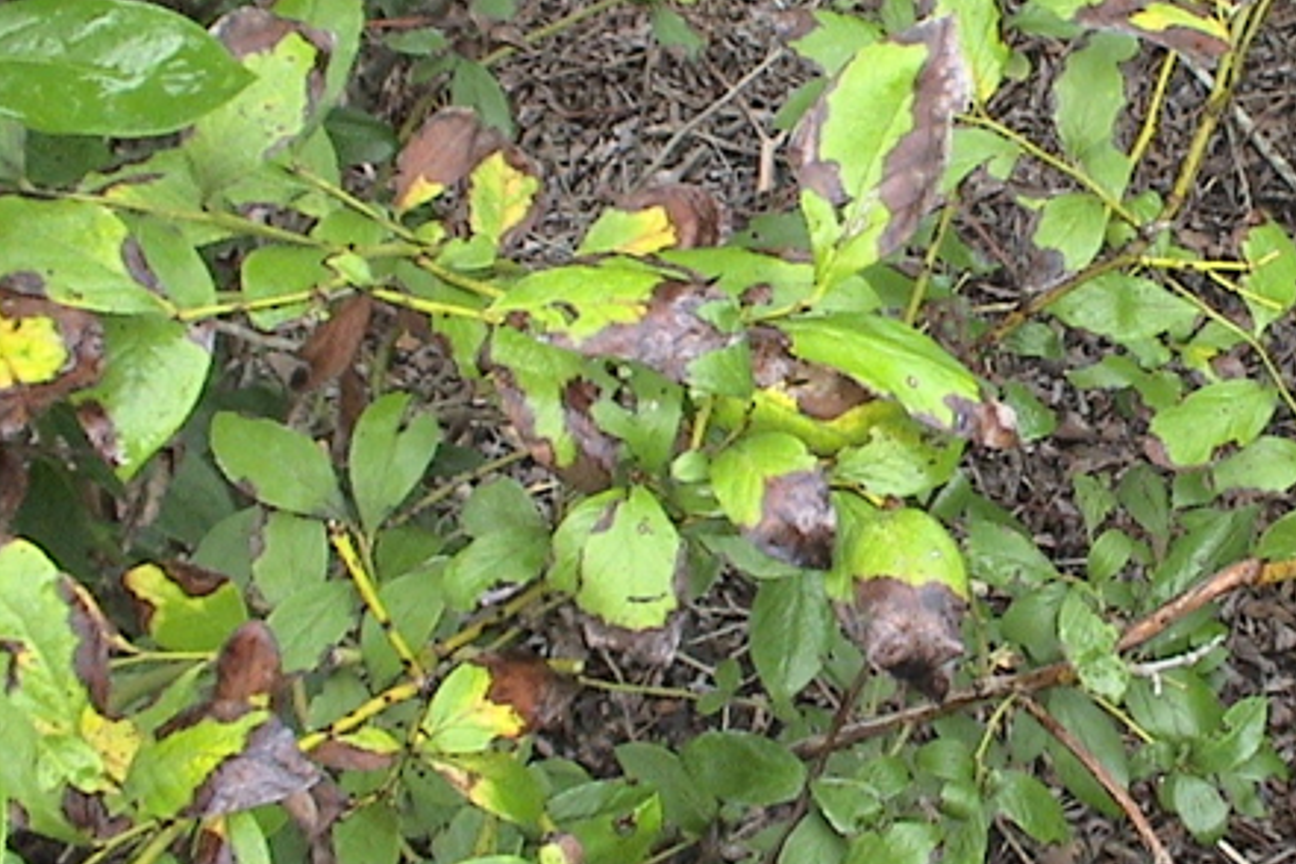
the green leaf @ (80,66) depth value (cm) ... 57.4
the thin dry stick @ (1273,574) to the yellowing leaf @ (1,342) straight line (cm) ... 32.1
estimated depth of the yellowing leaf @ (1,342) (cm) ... 61.2
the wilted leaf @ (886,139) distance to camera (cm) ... 61.6
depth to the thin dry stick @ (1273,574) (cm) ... 75.3
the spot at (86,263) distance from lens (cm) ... 61.4
